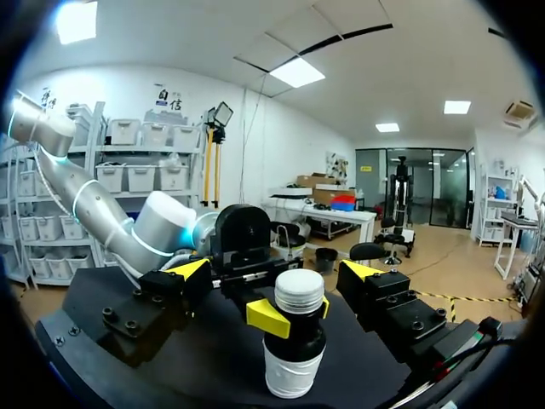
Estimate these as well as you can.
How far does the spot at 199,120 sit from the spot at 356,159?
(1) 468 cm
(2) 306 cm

1

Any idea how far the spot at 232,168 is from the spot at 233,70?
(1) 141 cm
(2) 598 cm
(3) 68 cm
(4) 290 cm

1

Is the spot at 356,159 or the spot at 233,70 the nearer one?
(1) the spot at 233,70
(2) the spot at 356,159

1

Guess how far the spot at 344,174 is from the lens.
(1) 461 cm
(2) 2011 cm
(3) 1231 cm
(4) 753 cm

1

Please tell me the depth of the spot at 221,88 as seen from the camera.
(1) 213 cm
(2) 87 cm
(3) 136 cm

1

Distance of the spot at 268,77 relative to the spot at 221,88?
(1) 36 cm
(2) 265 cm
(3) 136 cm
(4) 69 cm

4

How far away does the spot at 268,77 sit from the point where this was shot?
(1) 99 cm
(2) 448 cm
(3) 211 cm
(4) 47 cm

3

